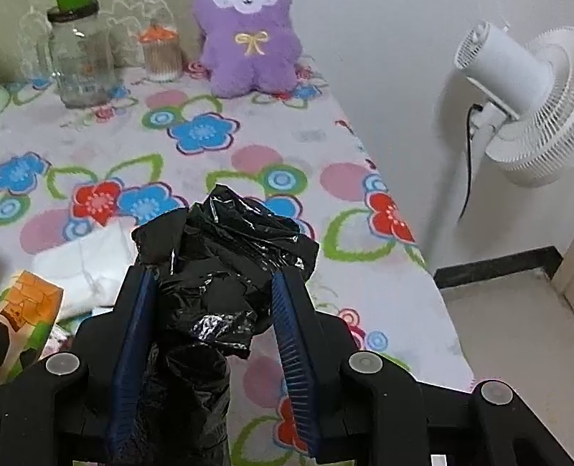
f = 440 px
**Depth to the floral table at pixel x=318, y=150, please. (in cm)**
About 47.4 cm

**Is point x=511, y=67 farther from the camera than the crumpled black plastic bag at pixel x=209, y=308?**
Yes

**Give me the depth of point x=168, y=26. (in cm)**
About 61.5 cm

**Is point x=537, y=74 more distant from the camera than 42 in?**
No

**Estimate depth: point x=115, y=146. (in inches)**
About 18.4 in

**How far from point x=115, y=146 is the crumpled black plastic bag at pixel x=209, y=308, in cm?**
About 41.8 cm

